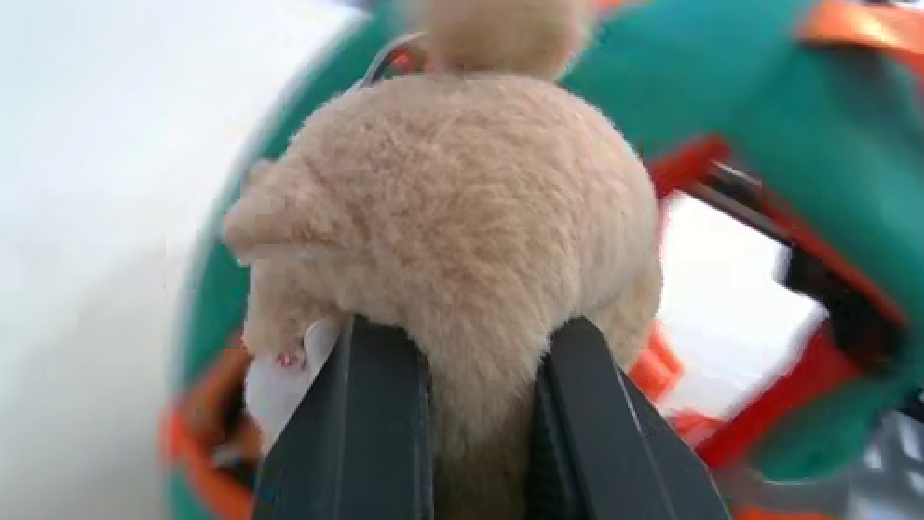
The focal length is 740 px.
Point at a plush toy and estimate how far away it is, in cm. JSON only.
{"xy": [455, 204], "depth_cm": 7.8}
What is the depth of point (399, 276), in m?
0.076
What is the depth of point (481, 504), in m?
0.075
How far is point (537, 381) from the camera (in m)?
0.074
